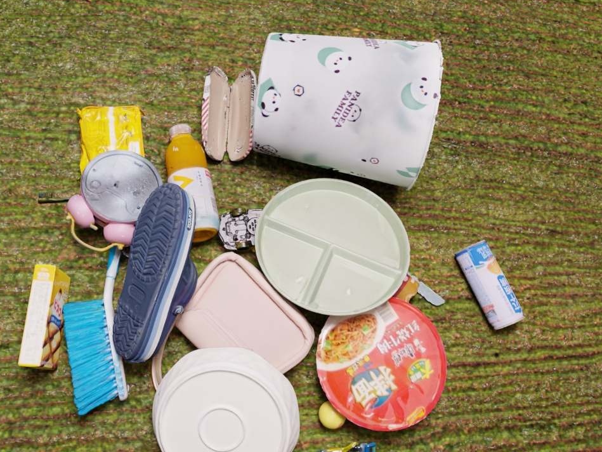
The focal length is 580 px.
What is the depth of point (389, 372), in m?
0.83
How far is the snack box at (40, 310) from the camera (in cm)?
82.8
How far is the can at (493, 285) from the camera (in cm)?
92.0
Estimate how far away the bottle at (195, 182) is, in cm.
90.7
